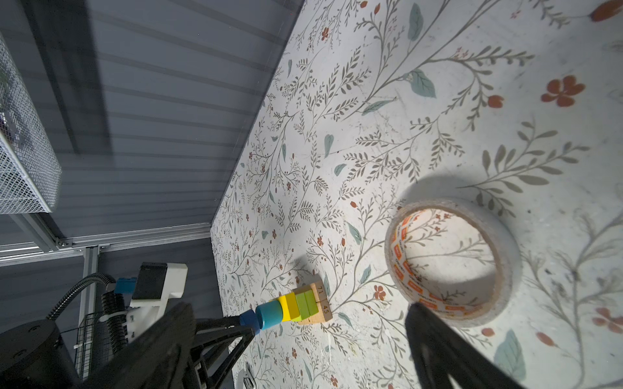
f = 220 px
Prompt: Which direction, left or right from the camera's perspective, does the blue cylinder at pixel [269, 311] travel if someone pushes it directly toward the tape roll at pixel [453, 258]?
Response: Right

Prompt: If this image were projected onto a thin translucent screen, which side of the tape roll would the blue cylinder at pixel [269, 311] seem to be on, left or right, to someone standing beside the projector?
Response: Left

Prompt: Does the blue cylinder at pixel [269, 311] fail to be nearer the lens than the tape roll?
Response: Yes

